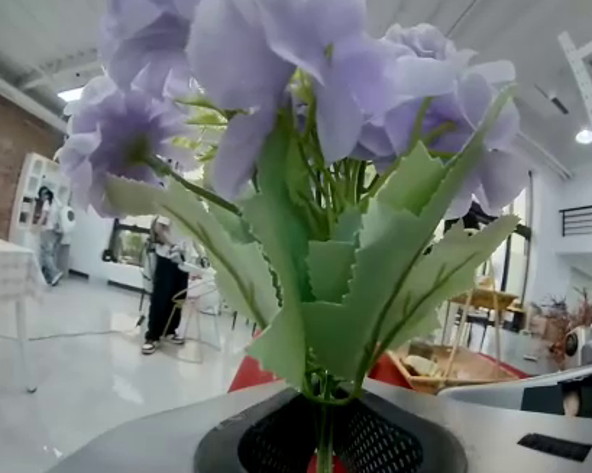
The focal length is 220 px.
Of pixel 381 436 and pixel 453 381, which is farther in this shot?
pixel 453 381

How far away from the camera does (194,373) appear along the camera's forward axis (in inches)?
56.66

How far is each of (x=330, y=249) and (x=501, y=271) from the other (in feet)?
19.566

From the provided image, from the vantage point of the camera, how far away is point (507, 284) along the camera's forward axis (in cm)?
365.7

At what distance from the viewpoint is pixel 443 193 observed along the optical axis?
0.218 feet

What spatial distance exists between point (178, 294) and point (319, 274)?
2.009 meters

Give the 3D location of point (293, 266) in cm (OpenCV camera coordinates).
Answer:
(-0.1, 1.1, 8.2)

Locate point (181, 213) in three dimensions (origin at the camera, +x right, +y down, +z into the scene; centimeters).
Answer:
(-4.8, -1.1, 8.8)

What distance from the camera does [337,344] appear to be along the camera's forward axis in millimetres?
79

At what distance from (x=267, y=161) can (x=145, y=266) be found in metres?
2.134

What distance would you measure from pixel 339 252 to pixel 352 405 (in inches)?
2.53

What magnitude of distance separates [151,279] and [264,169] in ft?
6.739

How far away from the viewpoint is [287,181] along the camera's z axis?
85 mm

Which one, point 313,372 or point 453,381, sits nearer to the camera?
point 313,372

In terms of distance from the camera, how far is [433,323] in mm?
83

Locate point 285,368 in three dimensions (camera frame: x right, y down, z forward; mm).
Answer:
(-5, 50, 74)

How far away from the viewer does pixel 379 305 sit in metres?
0.075

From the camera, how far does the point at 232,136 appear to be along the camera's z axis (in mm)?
77

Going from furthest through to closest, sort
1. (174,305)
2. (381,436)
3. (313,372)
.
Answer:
(174,305) > (313,372) > (381,436)

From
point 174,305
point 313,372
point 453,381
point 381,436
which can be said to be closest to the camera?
point 381,436

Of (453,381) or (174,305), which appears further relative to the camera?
(174,305)

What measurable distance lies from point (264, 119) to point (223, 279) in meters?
0.065

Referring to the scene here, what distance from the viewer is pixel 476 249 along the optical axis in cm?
7.4
